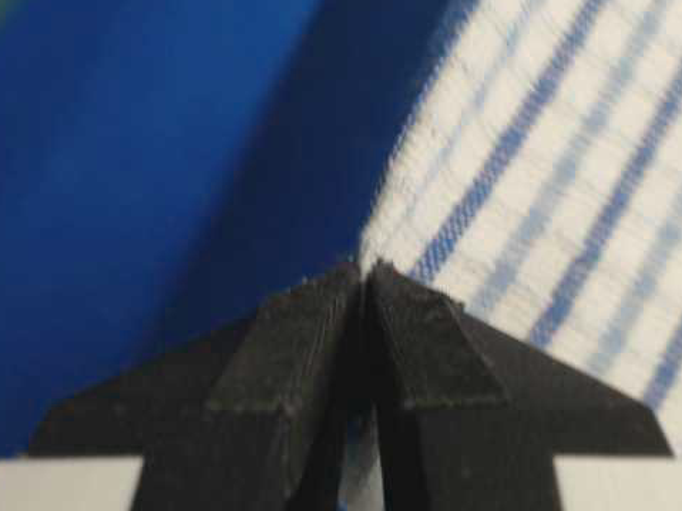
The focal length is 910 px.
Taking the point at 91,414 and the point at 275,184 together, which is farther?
the point at 275,184

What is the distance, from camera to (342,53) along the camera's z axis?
23.7 cm

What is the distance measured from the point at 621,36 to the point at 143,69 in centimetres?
12.3

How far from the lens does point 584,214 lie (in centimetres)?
21.0

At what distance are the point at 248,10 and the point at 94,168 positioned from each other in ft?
0.193

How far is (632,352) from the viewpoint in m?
0.113

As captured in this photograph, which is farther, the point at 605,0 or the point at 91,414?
the point at 605,0

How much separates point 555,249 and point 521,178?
0.018 meters

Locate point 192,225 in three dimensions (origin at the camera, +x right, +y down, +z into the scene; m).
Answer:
(-0.037, -0.007, 0.225)

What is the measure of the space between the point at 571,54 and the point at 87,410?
0.163m

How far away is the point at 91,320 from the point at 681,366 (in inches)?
3.07

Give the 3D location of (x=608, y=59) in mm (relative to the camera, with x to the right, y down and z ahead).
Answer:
(65, -48, 218)

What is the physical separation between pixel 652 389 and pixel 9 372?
7.6 centimetres

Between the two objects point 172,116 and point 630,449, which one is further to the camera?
point 172,116

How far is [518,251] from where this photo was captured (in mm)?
206

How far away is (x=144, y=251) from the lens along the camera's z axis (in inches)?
8.83

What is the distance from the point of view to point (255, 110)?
0.767 feet

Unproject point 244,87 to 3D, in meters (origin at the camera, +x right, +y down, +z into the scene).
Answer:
(-0.025, -0.044, 0.236)

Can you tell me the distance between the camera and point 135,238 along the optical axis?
0.741 ft

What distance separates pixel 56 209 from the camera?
23.0 cm

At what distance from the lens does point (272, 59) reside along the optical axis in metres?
0.238
